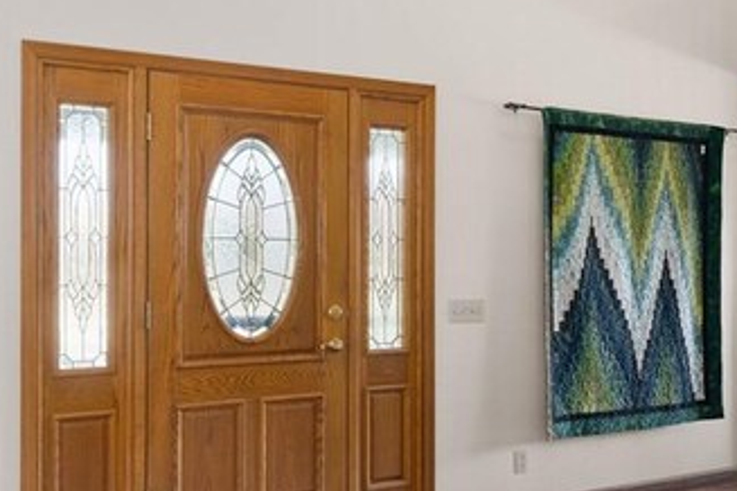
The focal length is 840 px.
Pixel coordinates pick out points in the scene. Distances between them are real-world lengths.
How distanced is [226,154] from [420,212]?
1.04m

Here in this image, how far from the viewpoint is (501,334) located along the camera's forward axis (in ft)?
14.4

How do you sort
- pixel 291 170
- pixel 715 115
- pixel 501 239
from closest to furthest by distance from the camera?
1. pixel 291 170
2. pixel 501 239
3. pixel 715 115

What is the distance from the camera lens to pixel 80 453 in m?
3.23

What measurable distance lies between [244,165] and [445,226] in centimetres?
112

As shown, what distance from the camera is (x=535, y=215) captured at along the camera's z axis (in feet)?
14.9

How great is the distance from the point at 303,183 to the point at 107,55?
3.34 ft

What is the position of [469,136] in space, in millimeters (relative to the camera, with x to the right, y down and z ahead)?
(503, -552, 4302)

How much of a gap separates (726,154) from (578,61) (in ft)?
4.35

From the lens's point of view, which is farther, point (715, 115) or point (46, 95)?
point (715, 115)

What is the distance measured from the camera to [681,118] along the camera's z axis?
5.14 meters

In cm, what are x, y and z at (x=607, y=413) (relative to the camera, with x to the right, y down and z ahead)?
(129, 91, 469)

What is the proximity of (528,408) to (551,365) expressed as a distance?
254 millimetres

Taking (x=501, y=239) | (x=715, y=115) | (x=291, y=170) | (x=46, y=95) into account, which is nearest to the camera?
(x=46, y=95)

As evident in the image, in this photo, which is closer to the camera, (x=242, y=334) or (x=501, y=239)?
(x=242, y=334)

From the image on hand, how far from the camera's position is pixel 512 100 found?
14.6ft

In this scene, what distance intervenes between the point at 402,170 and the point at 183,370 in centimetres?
144

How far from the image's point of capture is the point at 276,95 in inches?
145

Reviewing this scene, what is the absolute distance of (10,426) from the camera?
10.1 feet

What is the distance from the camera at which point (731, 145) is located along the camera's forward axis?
541cm

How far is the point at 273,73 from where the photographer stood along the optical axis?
3.68 meters

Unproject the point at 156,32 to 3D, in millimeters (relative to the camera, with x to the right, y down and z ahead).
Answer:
(-879, -881, 3402)

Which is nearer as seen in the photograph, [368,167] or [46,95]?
[46,95]
